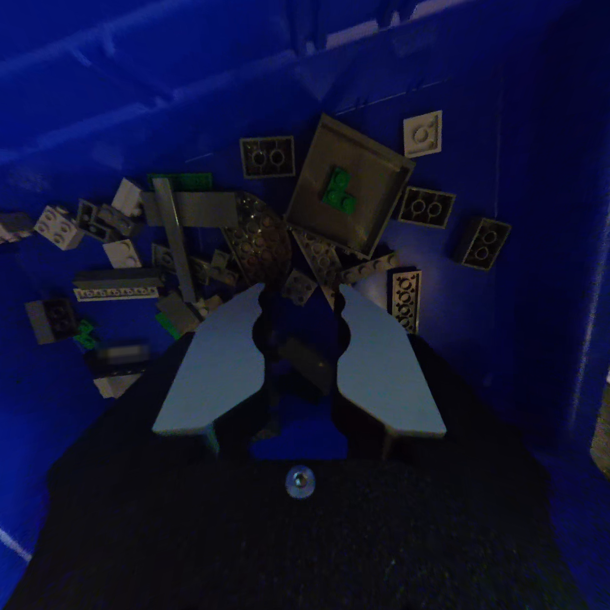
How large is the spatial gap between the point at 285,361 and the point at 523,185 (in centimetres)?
15.5

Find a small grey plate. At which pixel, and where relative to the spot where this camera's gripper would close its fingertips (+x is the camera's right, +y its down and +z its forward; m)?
[299, 286], offset (-0.002, -0.001, 0.000)

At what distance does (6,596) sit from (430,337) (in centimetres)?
25.1

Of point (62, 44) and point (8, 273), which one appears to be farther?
point (8, 273)

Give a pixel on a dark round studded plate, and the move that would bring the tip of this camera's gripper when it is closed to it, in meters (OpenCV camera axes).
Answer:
(260, 238), offset (-0.022, -0.026, -0.009)

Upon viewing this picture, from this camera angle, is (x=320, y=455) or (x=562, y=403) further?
(x=320, y=455)

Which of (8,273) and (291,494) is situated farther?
(8,273)

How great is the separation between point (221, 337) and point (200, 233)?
0.252 feet

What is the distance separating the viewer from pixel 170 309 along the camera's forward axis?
0.15 meters

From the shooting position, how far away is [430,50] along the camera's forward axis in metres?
0.09

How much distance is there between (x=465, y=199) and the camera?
0.433ft

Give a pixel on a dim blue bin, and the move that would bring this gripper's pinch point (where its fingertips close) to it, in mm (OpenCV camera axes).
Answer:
(462, 82), offset (71, -89, -30)

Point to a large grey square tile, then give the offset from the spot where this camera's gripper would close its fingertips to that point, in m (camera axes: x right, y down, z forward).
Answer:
(350,185), offset (0.024, -0.050, -0.018)

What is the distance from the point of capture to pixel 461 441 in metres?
0.06

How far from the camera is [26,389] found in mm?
139

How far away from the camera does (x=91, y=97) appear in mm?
68

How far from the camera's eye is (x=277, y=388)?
7.13 inches

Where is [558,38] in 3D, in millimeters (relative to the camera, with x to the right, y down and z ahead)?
(90, -95, 91)

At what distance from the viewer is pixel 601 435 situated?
29.2 cm

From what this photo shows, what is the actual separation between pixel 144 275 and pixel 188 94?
0.309ft

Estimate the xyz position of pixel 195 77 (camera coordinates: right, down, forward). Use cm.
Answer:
(-3.0, -6.3, 7.1)
